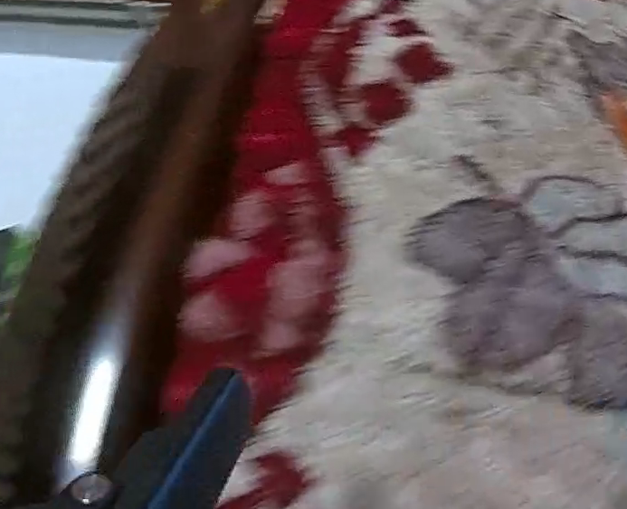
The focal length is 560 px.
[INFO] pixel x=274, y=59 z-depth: 28.4 centimetres.
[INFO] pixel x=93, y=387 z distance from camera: 18.5 centimetres.
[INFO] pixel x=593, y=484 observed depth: 17.5 centimetres.
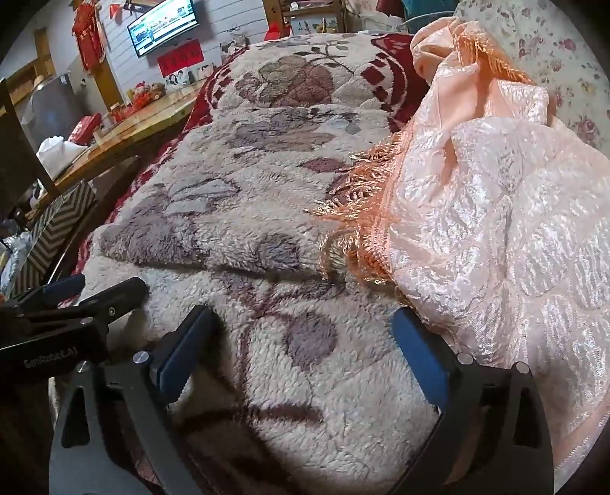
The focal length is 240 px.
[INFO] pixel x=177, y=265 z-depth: 13.0 centimetres.
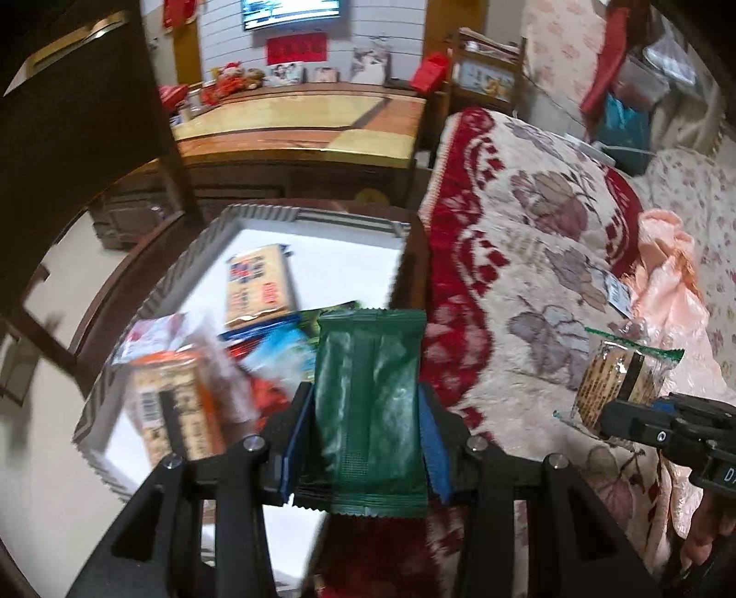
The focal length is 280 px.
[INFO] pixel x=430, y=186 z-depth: 46.0 centimetres.
